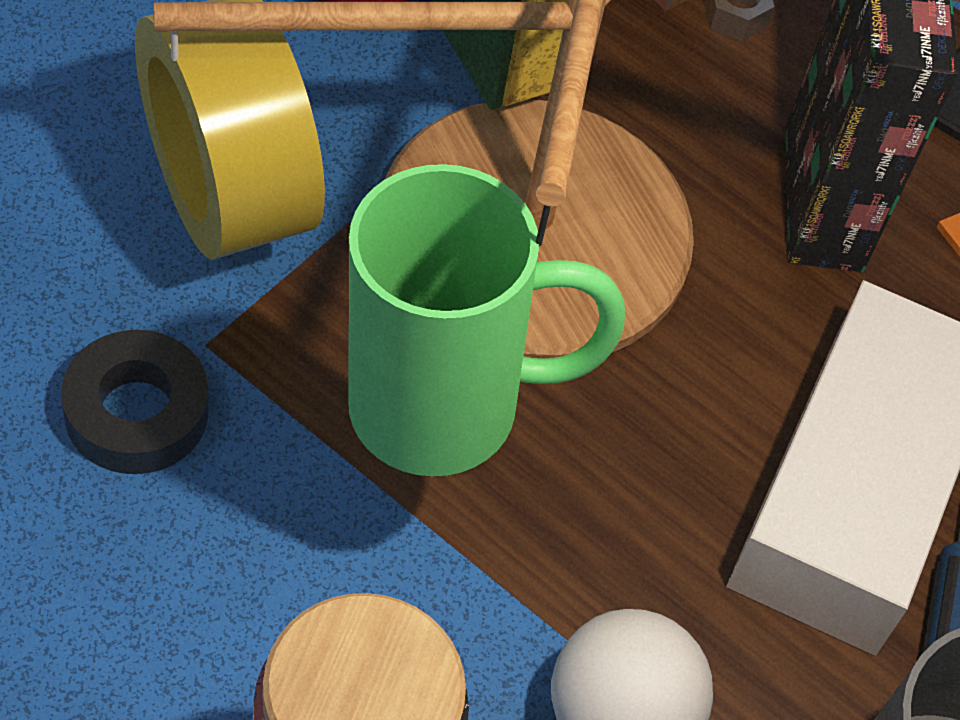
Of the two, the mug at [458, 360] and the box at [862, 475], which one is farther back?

the box

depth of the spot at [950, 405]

about 884mm

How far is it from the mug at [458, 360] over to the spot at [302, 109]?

about 185mm

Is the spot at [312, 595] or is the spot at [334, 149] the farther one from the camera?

the spot at [334, 149]

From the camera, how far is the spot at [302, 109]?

about 835mm

